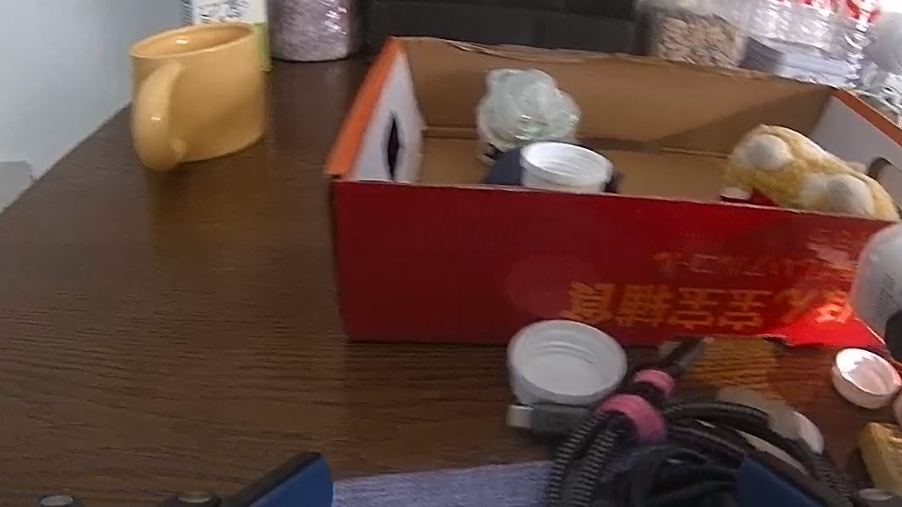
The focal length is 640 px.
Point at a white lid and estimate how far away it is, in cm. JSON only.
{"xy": [561, 361], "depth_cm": 22.8}
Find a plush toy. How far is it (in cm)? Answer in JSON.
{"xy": [778, 164], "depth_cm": 30.4}
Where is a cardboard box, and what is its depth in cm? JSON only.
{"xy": [437, 257], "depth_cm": 22.4}
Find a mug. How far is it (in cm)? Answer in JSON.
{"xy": [196, 76], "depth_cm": 33.9}
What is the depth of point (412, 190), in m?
0.21
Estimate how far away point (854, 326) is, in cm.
26.8
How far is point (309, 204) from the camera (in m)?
0.34
